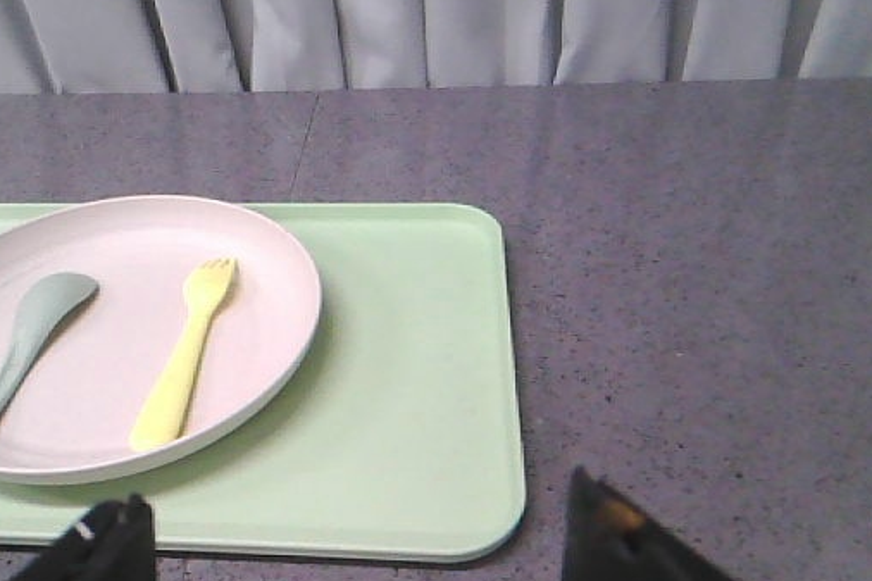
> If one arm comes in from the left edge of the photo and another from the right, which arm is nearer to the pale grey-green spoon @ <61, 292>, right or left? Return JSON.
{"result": "left"}
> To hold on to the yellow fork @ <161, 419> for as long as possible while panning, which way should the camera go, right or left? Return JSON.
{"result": "left"}
